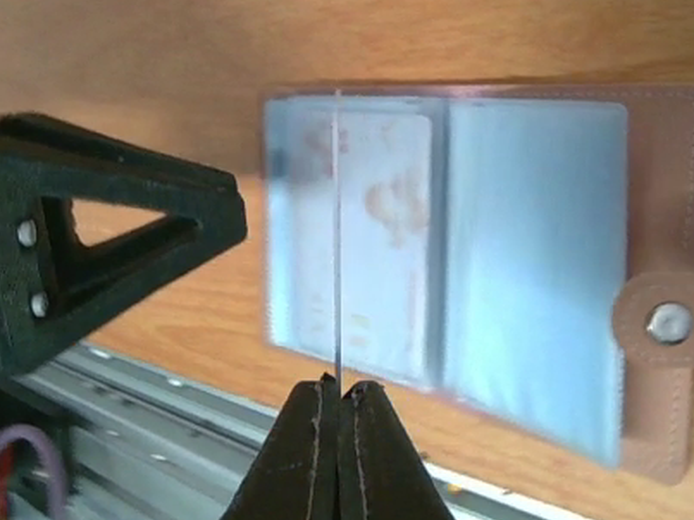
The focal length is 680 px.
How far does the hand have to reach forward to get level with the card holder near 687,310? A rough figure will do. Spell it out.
Five centimetres
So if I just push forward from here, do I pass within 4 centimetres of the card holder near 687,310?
No
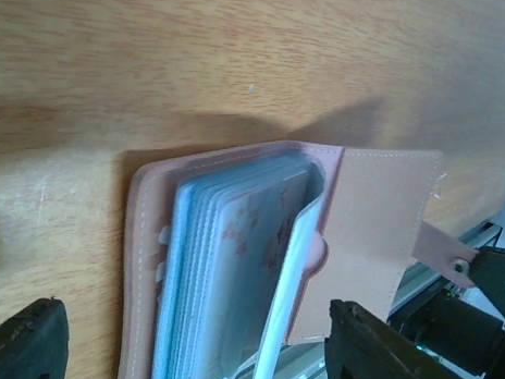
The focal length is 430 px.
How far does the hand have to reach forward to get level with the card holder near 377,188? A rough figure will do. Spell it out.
Nine centimetres
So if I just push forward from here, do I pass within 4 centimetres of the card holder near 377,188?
No
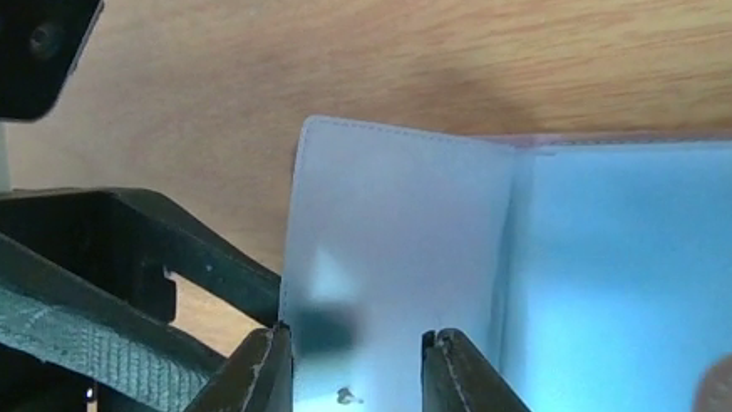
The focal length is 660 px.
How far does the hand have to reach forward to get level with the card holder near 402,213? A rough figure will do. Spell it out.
Four centimetres
